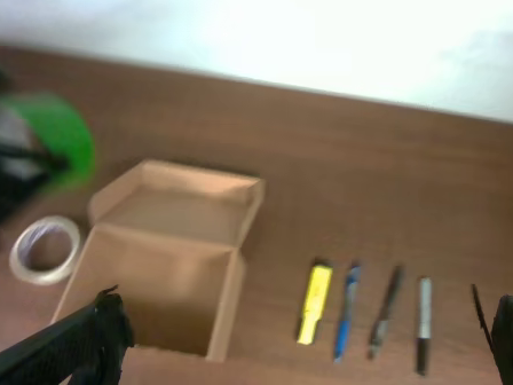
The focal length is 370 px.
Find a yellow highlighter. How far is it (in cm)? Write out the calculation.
Position in the image: (321, 274)
Opposite edges: (305, 344), (323, 265)
Size in pixels = √((323 − 305)² + (344 − 265)²) = 81 px
Physical size ≈ 11.2 cm
Distance from the camera = focal length × physical size / size in pixels = 370 × 11.2 / 81 = 51.2 cm
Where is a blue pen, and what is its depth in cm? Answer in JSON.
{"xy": [352, 280], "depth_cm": 56.0}
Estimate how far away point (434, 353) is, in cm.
52.6
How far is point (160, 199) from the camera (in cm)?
56.9
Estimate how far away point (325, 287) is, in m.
0.547
